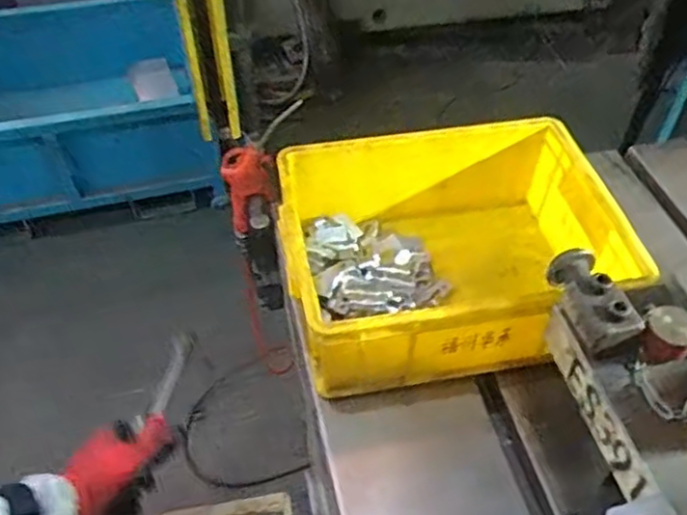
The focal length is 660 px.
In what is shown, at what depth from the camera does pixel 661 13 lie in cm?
255.5

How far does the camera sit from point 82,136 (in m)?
1.966

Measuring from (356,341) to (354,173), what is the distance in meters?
0.246

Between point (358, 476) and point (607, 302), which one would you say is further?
point (358, 476)

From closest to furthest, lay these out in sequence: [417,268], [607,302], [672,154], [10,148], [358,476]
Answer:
[607,302] < [358,476] < [417,268] < [672,154] < [10,148]

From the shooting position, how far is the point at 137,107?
1984mm

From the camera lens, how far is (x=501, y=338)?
0.663 m

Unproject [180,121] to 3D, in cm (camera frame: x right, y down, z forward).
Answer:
(-50.0, -41.7, 201.8)

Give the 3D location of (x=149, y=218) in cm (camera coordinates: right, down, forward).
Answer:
(-67.0, -13.5, 226.2)

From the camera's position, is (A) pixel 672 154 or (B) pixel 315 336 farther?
(A) pixel 672 154

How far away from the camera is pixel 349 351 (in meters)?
0.607

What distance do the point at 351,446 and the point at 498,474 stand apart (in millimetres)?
141

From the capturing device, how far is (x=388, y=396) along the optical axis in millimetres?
674

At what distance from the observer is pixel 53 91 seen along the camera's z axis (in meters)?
2.449

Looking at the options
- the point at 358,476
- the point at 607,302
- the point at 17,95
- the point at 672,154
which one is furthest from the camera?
the point at 17,95

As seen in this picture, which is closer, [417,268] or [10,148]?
[417,268]

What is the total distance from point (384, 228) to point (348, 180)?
9.2 cm

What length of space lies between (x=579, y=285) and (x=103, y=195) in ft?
6.203

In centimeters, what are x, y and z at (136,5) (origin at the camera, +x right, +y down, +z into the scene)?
(-71.0, -86.6, 225.2)

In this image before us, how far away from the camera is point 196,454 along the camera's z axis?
5.701ft

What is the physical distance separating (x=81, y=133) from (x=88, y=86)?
536mm

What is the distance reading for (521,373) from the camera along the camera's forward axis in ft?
2.291

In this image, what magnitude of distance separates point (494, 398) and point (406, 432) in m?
0.112
